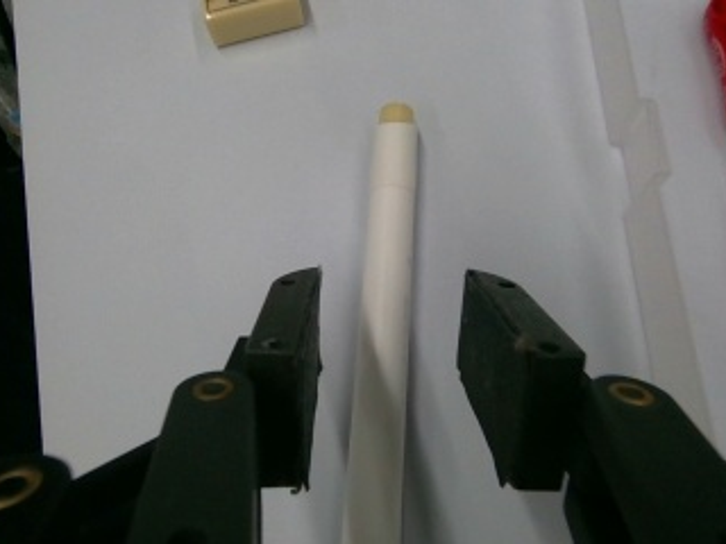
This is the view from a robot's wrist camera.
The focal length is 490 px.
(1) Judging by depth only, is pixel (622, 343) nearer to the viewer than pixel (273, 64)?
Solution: yes
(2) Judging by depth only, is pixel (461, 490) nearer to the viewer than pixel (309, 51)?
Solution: yes
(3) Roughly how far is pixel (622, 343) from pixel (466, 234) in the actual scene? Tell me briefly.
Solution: approx 0.05 meters
